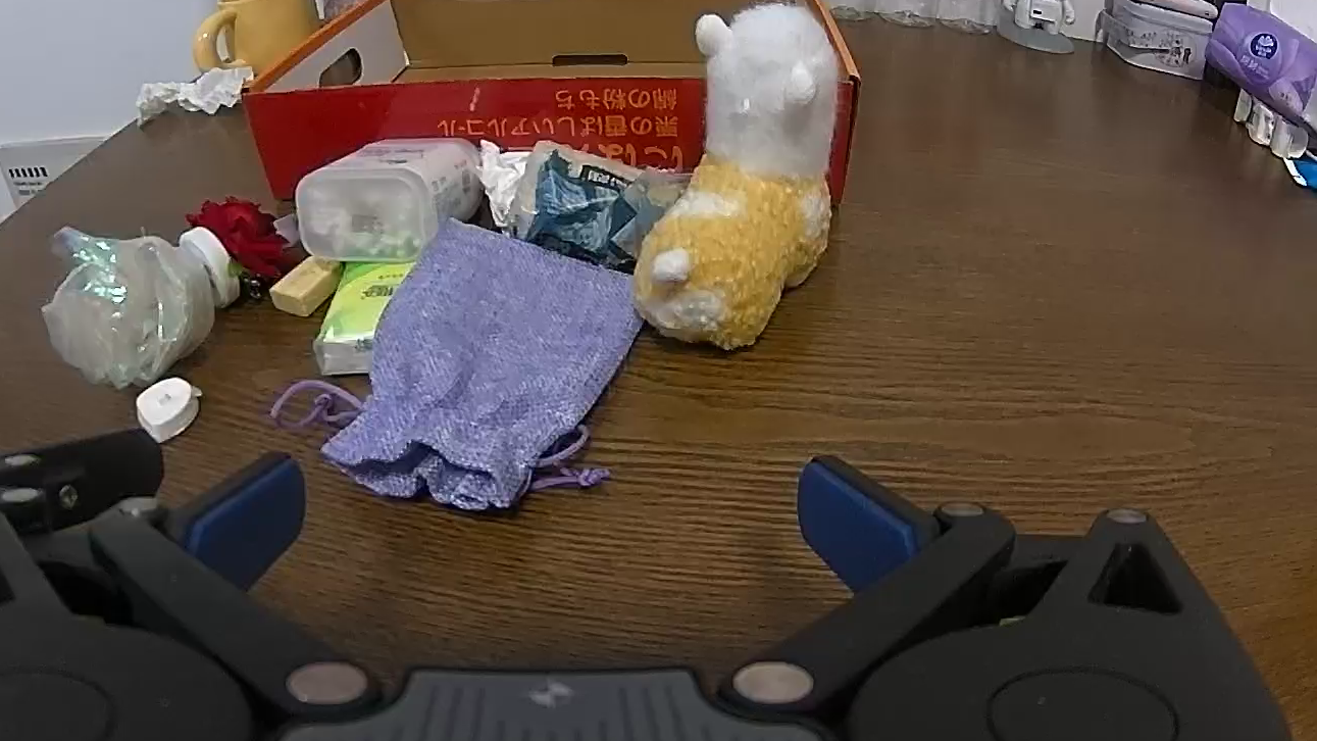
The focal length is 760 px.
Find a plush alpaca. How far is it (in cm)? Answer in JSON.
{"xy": [747, 229], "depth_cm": 27.3}
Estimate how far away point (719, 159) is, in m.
0.299
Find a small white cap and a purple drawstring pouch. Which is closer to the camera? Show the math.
Small white cap: at (197, 238), depth ≈ 33.1 cm
Purple drawstring pouch: at (503, 339), depth ≈ 29.3 cm
Depths: 29.3 < 33.1
Closer: purple drawstring pouch
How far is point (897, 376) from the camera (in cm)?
27.8
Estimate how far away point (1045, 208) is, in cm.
37.0
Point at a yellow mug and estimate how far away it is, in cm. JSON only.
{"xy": [265, 16], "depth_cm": 64.3}
